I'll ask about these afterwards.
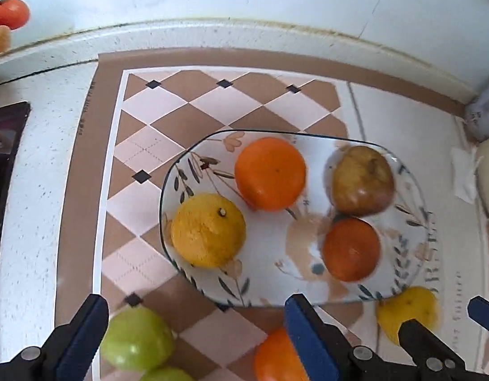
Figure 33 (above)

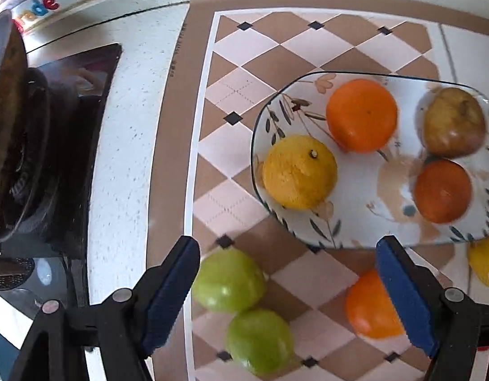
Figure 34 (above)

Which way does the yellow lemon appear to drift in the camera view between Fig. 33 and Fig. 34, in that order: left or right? right
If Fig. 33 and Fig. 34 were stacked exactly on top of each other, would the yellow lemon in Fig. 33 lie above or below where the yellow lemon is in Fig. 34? below
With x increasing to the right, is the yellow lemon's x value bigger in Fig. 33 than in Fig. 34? no
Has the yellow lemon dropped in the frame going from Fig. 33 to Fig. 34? no
